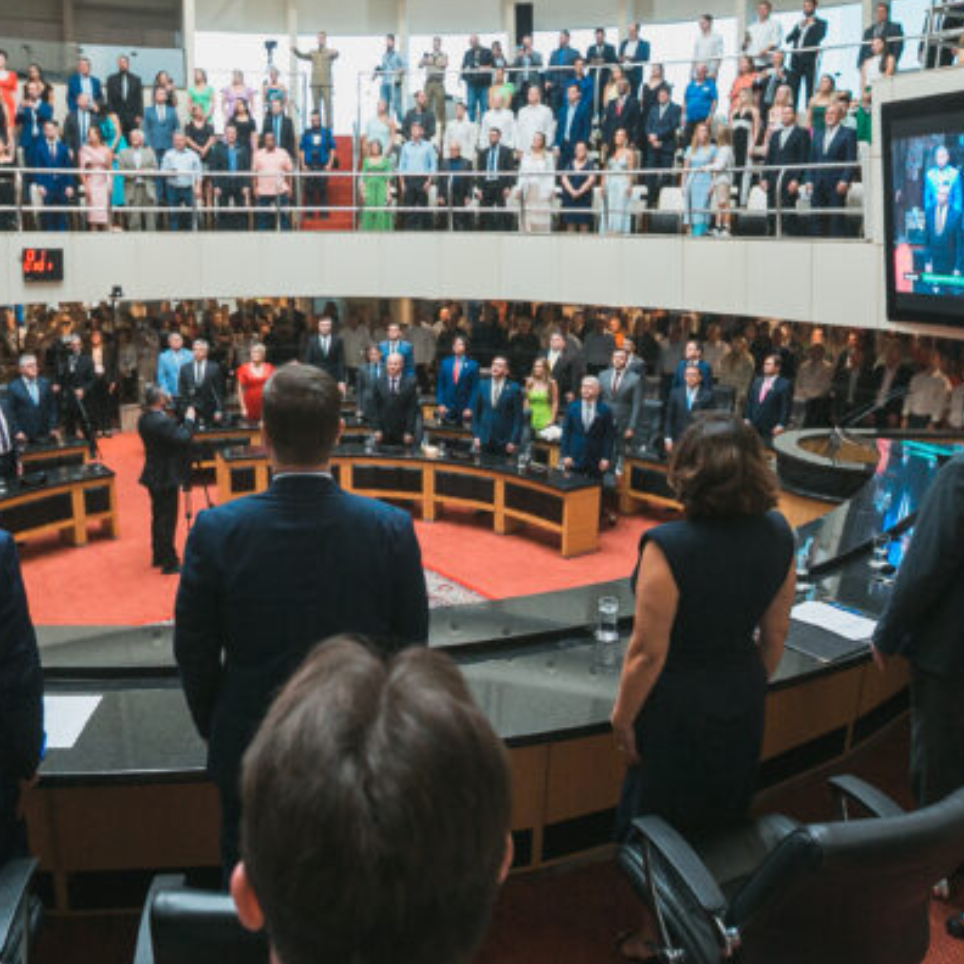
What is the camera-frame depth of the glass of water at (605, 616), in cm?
434.4
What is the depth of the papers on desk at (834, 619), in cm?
443.8
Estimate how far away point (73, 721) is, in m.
3.576
